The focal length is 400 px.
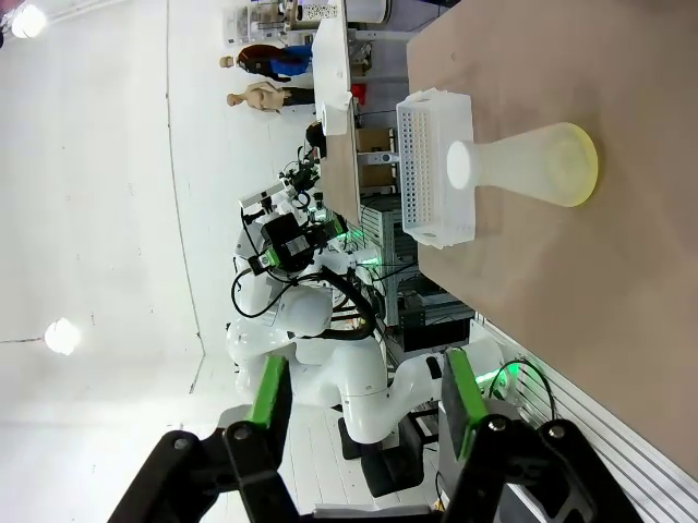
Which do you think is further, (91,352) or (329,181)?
(91,352)

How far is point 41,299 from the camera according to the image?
13.510ft

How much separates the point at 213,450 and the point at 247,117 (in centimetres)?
469.9

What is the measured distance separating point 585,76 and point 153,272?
4940mm

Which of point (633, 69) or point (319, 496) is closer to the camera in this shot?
point (633, 69)

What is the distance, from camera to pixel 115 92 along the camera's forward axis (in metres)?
3.768

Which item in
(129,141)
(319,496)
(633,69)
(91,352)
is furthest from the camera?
(91,352)

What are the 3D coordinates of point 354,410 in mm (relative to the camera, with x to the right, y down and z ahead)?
(8, 323, 852)

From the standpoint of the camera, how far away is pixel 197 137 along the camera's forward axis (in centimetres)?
419.7

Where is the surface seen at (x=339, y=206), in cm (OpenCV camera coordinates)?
(-6.3, -33.1, 214.1)

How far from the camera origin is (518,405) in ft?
2.697

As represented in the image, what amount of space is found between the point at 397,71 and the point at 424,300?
2231 mm

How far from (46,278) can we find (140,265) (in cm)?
143.3

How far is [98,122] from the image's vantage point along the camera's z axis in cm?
381.3

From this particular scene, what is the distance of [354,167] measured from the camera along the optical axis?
168.8cm

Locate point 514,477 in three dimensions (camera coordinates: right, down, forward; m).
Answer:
(0.043, 0.056, 0.089)

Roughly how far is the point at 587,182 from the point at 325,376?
27.78 inches

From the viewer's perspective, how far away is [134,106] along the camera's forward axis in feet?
12.757

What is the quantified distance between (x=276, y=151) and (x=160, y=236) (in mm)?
1734

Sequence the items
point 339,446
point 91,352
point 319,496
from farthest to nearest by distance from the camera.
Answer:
1. point 91,352
2. point 339,446
3. point 319,496

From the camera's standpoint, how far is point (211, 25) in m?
3.846

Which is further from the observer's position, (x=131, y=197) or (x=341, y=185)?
(x=131, y=197)

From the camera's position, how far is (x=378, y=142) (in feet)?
11.552
